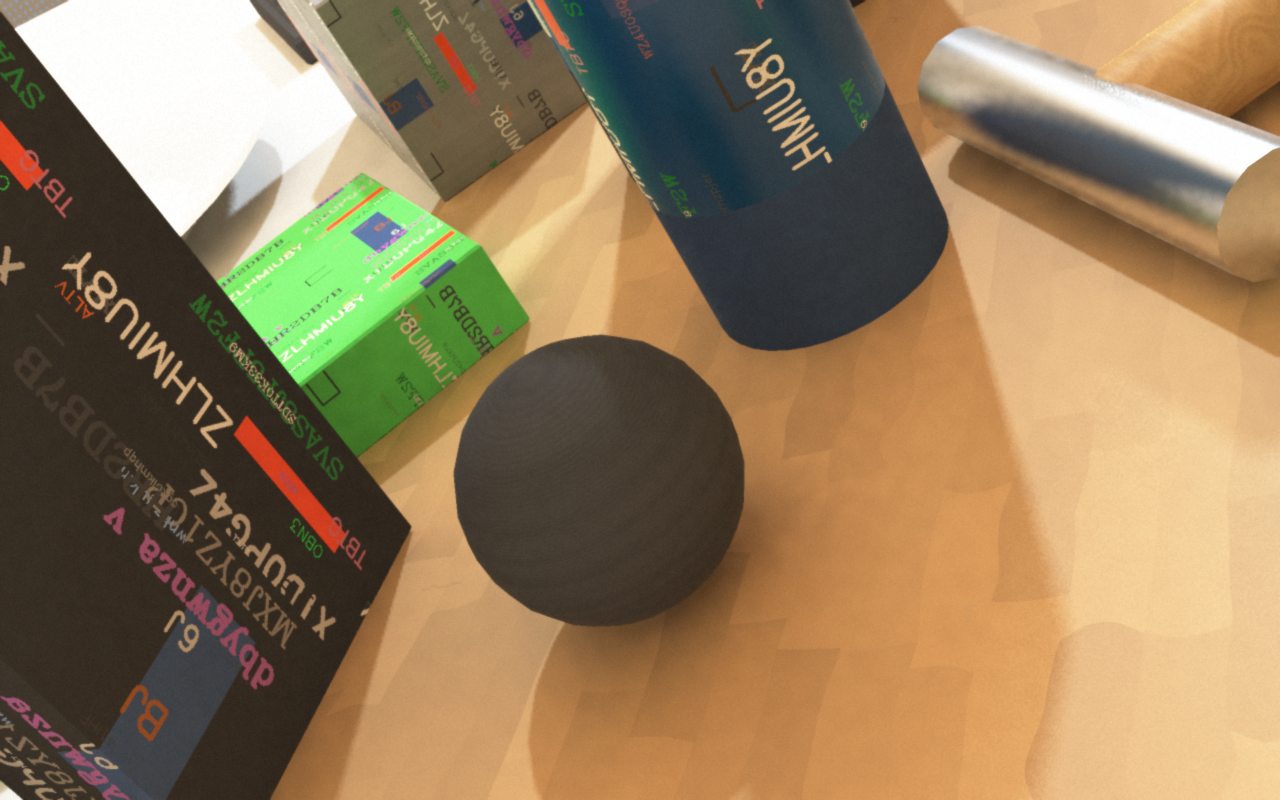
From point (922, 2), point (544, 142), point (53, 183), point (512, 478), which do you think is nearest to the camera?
point (512, 478)

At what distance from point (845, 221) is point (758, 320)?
33mm

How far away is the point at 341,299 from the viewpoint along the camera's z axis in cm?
43.1

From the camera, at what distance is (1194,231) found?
29.7cm

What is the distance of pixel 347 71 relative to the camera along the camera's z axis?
20.56 inches

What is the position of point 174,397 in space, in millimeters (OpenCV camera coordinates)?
(-96, -1, 323)

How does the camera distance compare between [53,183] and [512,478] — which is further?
[53,183]

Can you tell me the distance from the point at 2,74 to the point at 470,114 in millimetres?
222

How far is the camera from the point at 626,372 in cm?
28.8

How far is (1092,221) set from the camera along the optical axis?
13.47 inches

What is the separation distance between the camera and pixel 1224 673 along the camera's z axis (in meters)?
0.241

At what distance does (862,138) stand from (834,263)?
2.8 cm

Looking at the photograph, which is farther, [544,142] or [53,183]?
[544,142]

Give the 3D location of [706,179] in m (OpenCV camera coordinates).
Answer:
(0.014, -0.047, 0.333)

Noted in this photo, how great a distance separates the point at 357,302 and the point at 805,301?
13.6cm

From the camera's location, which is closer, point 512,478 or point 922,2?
point 512,478

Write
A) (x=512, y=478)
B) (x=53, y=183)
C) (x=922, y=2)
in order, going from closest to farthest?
(x=512, y=478)
(x=53, y=183)
(x=922, y=2)

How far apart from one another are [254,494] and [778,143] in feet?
0.441

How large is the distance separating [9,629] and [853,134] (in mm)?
194

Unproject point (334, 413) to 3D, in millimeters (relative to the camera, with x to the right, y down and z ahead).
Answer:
(-80, 4, 411)

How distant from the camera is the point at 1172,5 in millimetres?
393

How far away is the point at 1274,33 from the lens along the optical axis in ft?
1.086

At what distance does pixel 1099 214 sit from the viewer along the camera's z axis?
1.124 feet
